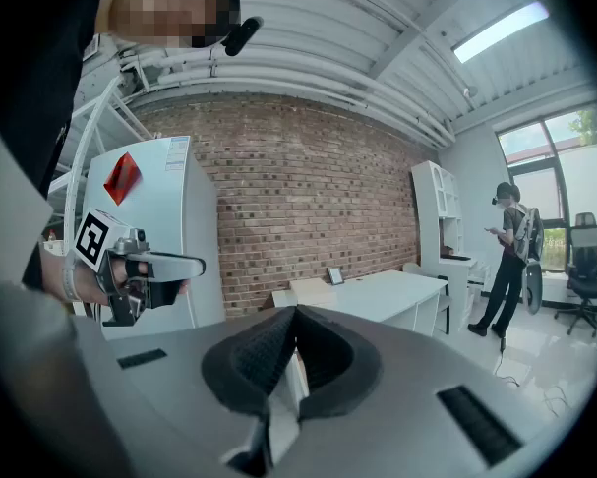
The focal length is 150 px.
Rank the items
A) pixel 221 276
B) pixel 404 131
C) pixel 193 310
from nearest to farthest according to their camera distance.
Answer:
pixel 193 310 → pixel 221 276 → pixel 404 131

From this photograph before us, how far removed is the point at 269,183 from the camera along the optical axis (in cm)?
108.5

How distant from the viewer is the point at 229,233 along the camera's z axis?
3.252ft

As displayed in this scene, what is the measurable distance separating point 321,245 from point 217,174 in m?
0.969

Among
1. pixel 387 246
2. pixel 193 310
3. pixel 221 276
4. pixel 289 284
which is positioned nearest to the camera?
pixel 193 310

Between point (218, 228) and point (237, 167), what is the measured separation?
481 millimetres

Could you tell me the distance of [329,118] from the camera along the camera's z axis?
4.219 feet

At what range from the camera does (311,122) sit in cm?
121.6

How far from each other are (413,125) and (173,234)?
291.4 centimetres

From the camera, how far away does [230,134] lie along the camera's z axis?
3.270ft

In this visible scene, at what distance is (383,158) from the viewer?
4.864 ft

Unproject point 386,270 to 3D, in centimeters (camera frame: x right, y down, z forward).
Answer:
(89.5, 32.7, 138.6)

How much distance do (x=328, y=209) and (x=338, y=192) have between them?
19.4cm

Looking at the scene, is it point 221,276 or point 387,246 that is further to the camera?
point 387,246

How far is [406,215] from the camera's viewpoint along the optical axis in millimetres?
1559

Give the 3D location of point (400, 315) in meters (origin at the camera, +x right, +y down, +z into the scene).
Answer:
(0.734, 0.546, 0.882)

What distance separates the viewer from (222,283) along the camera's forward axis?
966 millimetres

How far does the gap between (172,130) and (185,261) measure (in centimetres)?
146.7

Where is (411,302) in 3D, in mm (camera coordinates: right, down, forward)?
(668, 375, 721)

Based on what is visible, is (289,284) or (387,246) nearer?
(289,284)

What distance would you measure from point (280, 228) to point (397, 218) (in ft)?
4.352

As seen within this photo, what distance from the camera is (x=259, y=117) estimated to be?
1.066m

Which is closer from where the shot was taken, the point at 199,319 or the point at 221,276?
the point at 199,319
